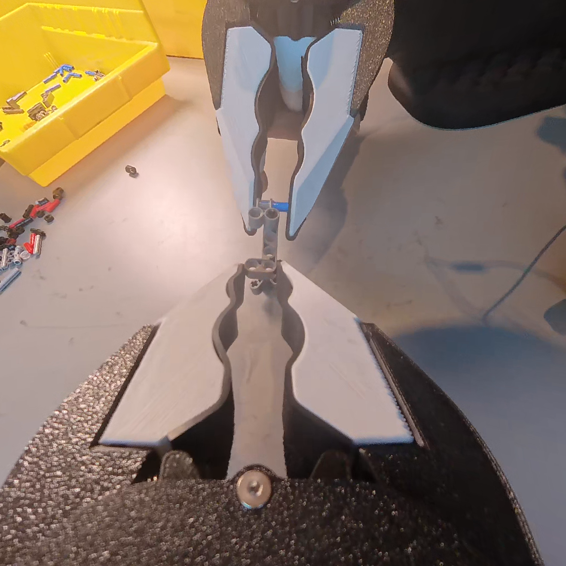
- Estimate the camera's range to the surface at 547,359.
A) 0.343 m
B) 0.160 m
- B
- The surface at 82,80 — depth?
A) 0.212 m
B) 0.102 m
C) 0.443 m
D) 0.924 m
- C
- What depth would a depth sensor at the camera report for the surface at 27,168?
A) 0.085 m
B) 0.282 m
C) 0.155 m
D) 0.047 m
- B
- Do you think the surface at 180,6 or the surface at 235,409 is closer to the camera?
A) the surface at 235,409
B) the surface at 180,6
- A
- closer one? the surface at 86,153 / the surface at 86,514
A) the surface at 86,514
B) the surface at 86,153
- A
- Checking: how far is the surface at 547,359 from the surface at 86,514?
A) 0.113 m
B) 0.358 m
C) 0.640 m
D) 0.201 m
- D
